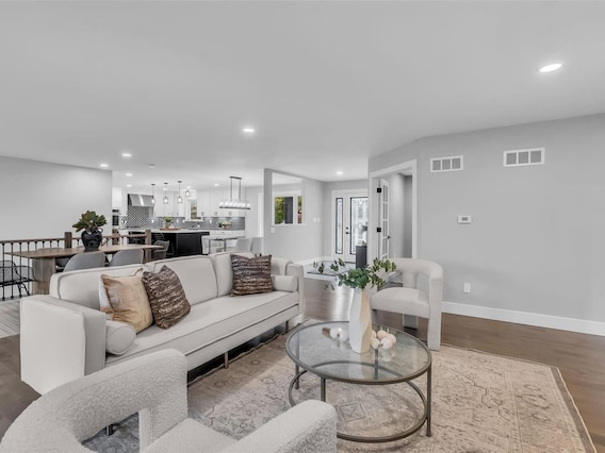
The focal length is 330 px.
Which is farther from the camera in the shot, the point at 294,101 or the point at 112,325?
the point at 294,101

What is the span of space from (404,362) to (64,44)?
118 inches

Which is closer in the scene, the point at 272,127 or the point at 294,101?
the point at 294,101

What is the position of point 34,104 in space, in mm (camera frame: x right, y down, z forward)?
(-2655, -1209, 3224)

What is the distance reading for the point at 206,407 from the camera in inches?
85.4

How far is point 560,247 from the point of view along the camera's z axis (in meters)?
3.83

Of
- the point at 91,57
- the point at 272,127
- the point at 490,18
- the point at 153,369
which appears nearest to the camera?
the point at 153,369

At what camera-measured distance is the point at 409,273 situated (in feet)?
12.7

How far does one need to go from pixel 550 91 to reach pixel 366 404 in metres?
3.14

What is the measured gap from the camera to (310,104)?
130 inches

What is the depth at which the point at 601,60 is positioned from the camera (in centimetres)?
240

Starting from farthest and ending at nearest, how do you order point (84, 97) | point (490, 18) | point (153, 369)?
point (84, 97), point (490, 18), point (153, 369)

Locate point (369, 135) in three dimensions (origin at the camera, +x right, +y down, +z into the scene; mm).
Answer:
(910, -1247, 4482)

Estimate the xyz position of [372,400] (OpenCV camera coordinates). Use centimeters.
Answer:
(49, 122, 229)

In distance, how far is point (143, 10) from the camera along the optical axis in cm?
181

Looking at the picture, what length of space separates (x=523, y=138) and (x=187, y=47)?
3880 millimetres

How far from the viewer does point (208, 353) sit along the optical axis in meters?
2.49

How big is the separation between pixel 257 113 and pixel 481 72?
6.98 feet

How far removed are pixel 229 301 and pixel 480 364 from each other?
7.58ft

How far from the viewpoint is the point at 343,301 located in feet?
16.2

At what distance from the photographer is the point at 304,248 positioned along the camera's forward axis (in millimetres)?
8946

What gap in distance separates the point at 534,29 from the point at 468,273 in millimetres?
3049
